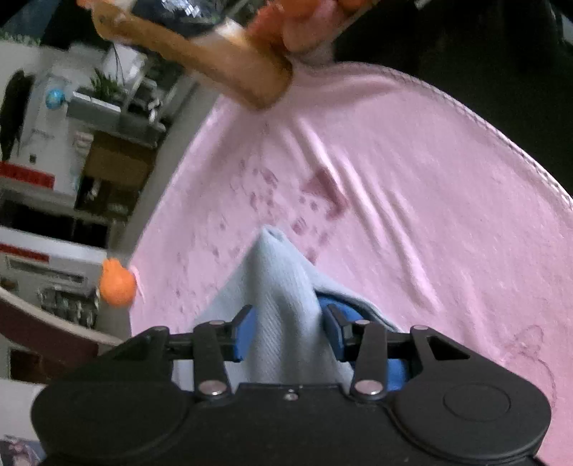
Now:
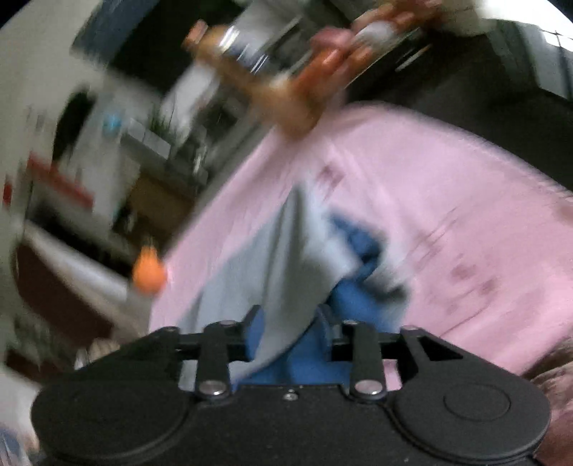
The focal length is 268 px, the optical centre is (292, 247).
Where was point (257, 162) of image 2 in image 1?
[212, 136]
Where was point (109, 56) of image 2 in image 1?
[39, 33]
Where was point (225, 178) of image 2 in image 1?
[184, 126]
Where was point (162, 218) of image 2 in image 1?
[124, 182]
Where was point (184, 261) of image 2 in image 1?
[150, 266]
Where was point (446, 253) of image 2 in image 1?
hidden
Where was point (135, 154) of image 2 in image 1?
[84, 123]
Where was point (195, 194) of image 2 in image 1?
[155, 145]
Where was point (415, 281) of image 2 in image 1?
hidden
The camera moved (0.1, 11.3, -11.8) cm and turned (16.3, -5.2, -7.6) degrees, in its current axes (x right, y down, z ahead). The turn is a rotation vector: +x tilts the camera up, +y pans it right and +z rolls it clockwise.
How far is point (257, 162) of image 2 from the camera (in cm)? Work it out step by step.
Match in image 1: (212, 136)
Lens distortion: too large to triangulate
Depth by eye ≈ 56.3 cm
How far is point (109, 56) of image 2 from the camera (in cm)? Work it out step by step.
Match in image 1: (39, 33)
Lens distortion: too large to triangulate
Depth by eye ≈ 146.4 cm
